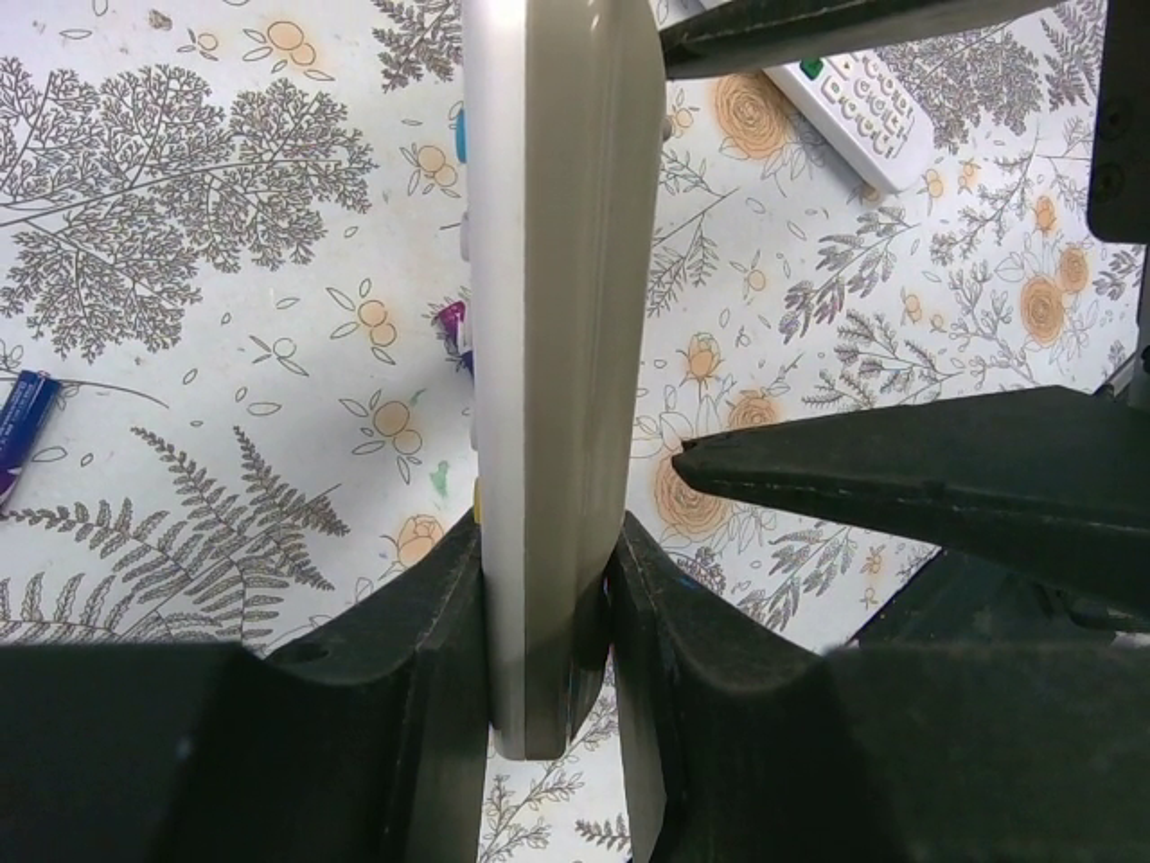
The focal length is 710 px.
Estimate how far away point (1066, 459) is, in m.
0.098
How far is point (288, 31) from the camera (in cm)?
23.3
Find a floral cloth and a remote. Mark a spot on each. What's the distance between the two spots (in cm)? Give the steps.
Floral cloth: pixel (234, 196), depth ≈ 22.4 cm
Remote: pixel (849, 94), depth ≈ 31.0 cm
Gap in the image plane ≈ 24.4 cm
Depth gap = 31.0 − 22.4 = 8.6 cm
Straight-line distance = √(gap in the image plane² + depth gap²) = √(24.4² + 8.6²) = 25.9 cm
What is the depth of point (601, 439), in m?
0.094
